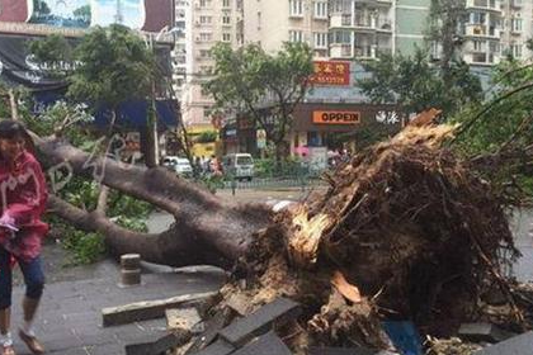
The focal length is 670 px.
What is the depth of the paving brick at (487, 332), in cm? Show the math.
Endpoints: (458, 331), (510, 335)
Actual size ≈ 34.3 cm
Apparent size = √((510 - 458)² + (335 - 331)²) = 52 px
Distance = focal length · actual size / apparent size = 670 · 34.3 / 52 = 441.9 cm
